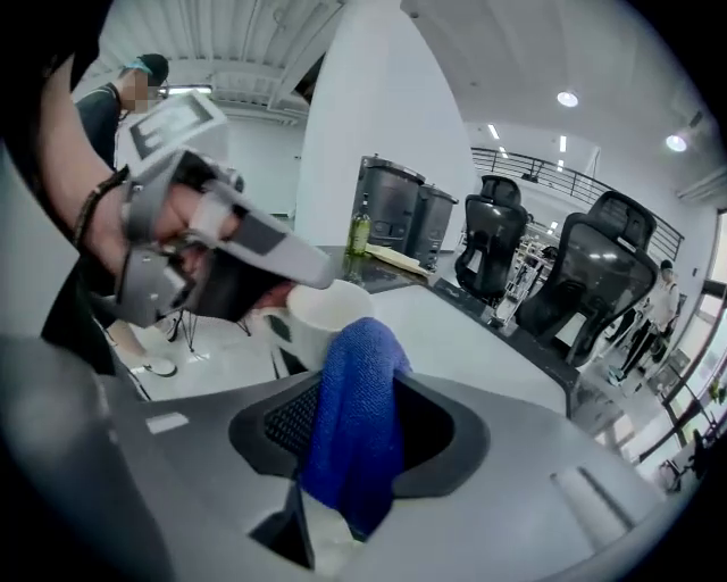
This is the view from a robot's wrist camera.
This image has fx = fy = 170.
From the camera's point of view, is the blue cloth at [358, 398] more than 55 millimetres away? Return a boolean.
true
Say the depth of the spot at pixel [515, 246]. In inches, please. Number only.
32
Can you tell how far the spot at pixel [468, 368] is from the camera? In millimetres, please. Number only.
234
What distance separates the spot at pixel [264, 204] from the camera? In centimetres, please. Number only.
344
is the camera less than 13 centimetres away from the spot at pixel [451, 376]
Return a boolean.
false
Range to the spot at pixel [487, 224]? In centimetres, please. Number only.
93
